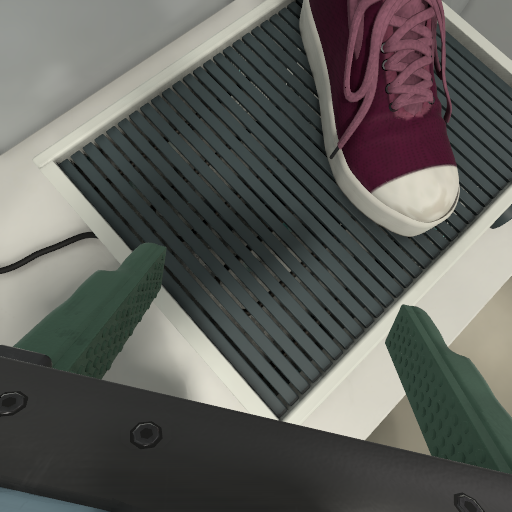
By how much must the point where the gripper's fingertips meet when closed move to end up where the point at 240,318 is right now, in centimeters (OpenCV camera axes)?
(-2.1, 3.0, 12.0)

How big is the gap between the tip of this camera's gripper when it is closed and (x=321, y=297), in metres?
0.135

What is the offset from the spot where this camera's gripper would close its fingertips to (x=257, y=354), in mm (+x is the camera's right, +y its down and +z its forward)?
(-9, 55, 115)

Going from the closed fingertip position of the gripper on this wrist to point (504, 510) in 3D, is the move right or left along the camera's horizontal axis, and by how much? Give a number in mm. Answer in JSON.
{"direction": "right", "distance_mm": 29}

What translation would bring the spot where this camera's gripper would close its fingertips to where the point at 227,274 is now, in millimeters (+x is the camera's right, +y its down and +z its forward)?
(-31, -2, 127)

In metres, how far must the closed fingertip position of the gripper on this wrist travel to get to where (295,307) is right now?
0.129

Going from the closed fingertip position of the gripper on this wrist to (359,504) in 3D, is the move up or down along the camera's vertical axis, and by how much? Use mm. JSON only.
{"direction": "down", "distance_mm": 19}

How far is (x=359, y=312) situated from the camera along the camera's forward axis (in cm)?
27.9

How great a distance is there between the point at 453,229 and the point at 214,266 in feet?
0.646

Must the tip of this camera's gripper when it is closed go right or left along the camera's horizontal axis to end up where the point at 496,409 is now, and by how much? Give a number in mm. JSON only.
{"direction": "right", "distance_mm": 56}

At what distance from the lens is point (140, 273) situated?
123 mm

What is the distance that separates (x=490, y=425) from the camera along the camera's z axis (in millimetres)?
93

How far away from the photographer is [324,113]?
0.303 metres

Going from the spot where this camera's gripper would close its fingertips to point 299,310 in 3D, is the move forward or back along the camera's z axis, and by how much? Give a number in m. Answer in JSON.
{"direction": "forward", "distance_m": 0.125}

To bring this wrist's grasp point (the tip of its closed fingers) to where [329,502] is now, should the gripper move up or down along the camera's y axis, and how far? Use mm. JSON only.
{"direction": "down", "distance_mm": 18}

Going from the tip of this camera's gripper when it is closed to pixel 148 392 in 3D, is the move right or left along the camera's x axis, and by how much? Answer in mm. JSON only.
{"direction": "left", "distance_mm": 28}

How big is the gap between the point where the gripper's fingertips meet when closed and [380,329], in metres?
0.148

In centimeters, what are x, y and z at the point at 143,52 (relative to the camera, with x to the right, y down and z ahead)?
(-12.5, -22.7, 41.1)

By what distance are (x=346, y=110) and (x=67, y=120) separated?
0.297m

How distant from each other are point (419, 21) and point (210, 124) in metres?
0.165
